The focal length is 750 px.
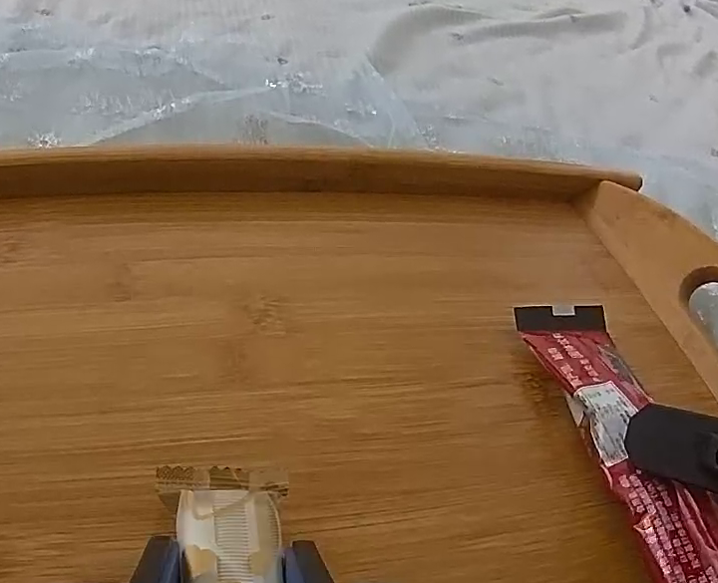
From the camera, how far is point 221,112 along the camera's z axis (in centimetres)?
34.6

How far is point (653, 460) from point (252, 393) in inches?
4.70

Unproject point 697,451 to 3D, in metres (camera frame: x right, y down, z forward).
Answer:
(0.093, 0.040, 0.184)

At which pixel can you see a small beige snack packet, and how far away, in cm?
(227,547), 14.4 cm

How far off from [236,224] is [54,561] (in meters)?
0.154

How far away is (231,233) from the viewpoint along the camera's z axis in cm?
27.7

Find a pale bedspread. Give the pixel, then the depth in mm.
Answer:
(143, 29), 458 mm

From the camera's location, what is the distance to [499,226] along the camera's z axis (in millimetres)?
322

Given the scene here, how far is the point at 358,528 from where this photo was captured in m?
0.189

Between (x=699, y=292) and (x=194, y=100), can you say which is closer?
(x=699, y=292)

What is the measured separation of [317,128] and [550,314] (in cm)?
14.8

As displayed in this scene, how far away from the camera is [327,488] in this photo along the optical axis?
197 mm

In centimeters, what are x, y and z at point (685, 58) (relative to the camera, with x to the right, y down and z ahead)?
(33.7, -24.1, 68.2)

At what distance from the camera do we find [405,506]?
7.81 inches

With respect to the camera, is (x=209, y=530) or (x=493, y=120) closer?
(x=209, y=530)

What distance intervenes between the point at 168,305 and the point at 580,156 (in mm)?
284

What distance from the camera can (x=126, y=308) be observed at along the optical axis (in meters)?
0.235

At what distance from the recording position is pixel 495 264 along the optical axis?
29.8 centimetres

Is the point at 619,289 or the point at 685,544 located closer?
the point at 685,544
